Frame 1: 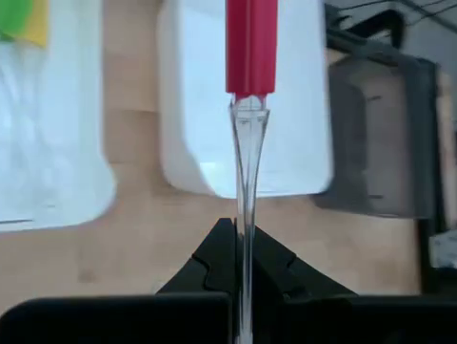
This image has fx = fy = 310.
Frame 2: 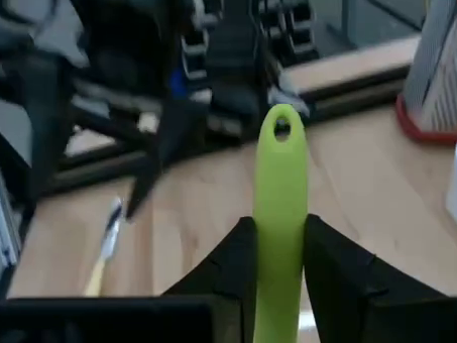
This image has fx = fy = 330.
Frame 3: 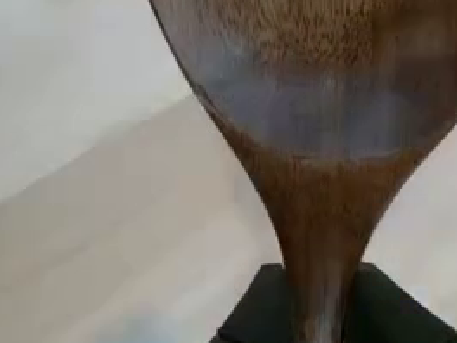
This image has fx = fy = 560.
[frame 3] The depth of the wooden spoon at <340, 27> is eighty-four millimetres.
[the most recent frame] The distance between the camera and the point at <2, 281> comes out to one hundred sixty-seven millimetres.
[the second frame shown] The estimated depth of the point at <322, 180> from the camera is four hundred twenty-one millimetres.
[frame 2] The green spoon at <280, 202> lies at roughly ninety-eight millimetres from the camera.
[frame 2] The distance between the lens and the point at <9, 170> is four hundred ninety millimetres.
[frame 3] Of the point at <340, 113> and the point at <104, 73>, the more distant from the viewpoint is the point at <104, 73>.
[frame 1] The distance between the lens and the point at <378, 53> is three hundred ninety-five millimetres.
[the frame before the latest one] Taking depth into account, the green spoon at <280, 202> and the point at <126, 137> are four hundred twenty-two millimetres apart.
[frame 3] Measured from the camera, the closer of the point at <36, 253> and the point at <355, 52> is the point at <355, 52>.
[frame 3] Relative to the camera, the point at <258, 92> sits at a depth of eighty-six millimetres.
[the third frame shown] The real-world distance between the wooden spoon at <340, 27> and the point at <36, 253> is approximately one hundred twenty-five millimetres.
